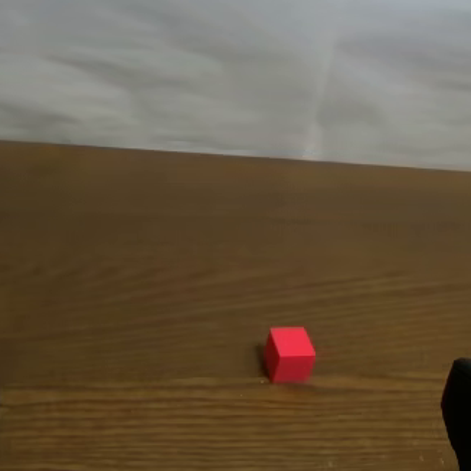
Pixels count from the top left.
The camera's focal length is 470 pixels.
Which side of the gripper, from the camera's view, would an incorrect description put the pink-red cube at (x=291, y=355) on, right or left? left
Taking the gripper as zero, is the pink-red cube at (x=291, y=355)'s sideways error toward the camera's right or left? right
